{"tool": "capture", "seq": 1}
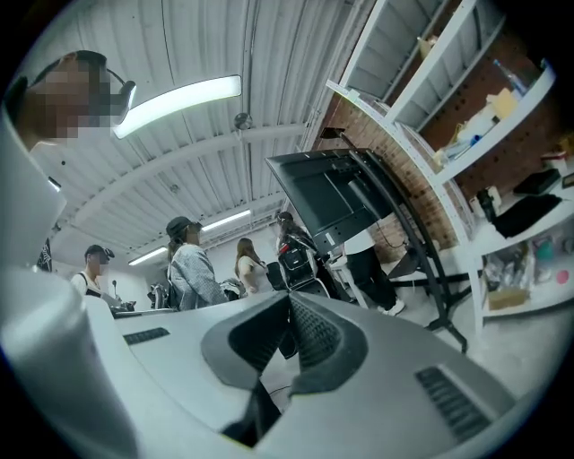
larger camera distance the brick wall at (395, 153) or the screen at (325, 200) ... the brick wall
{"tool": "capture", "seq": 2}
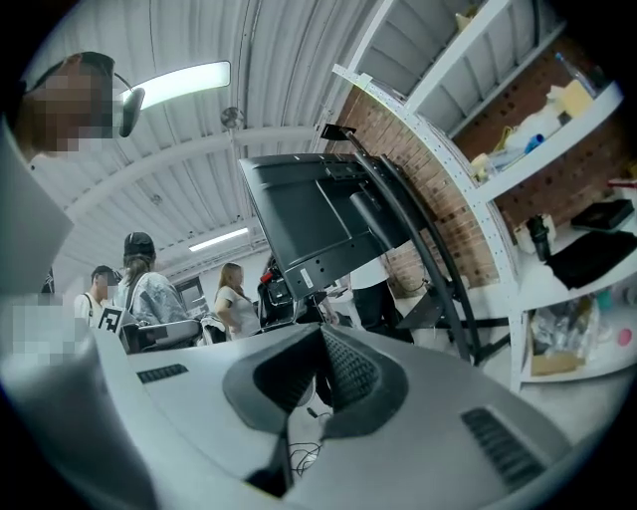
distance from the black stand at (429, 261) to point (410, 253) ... 92.6 cm
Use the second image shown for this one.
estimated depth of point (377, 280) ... 113.8 cm
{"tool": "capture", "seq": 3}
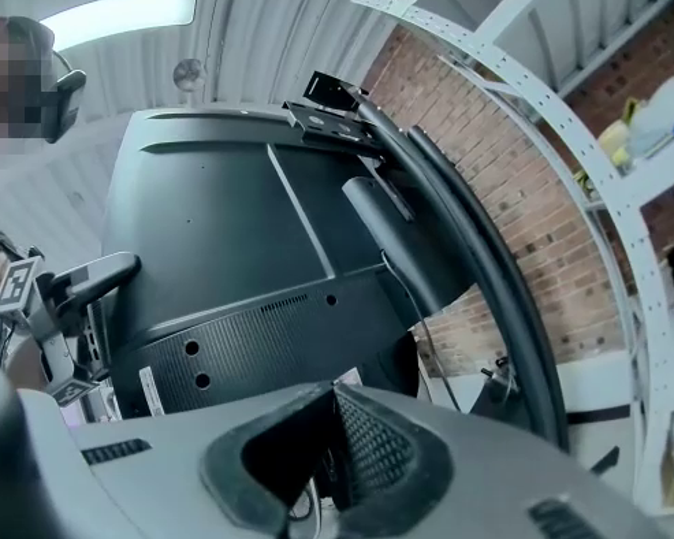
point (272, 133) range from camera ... 44.7 cm
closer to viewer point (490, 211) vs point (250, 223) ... point (250, 223)
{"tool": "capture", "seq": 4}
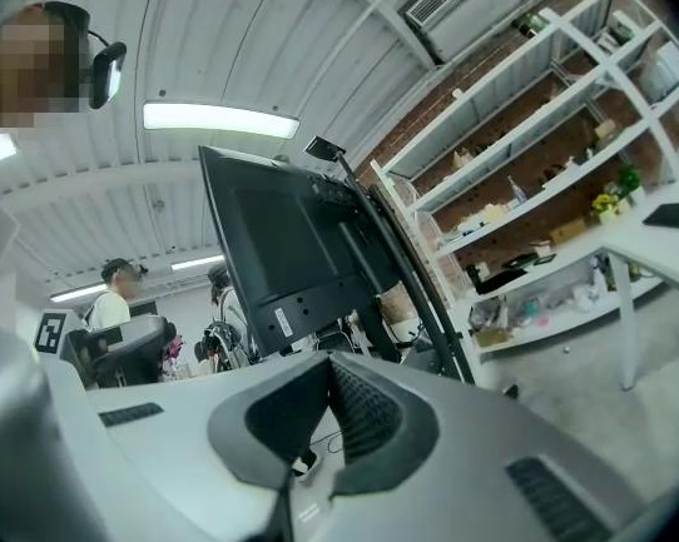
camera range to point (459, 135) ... 138.1 cm
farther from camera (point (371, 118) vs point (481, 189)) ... point (371, 118)
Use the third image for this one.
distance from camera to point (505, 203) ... 82.3 cm
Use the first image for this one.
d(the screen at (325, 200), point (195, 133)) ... 186.4 cm
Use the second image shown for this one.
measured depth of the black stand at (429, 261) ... 55.1 cm
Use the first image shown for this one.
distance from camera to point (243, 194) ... 317.4 cm
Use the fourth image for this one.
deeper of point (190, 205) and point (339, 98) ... point (190, 205)
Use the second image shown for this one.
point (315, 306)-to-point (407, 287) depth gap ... 66.0 cm
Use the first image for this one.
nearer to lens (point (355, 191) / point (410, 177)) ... point (355, 191)
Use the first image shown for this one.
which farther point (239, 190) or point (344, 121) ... point (239, 190)
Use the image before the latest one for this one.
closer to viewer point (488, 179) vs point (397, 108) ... point (488, 179)
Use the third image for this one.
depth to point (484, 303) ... 100.7 cm
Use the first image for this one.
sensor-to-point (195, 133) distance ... 132.4 cm
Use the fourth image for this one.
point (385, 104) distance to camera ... 186.9 cm
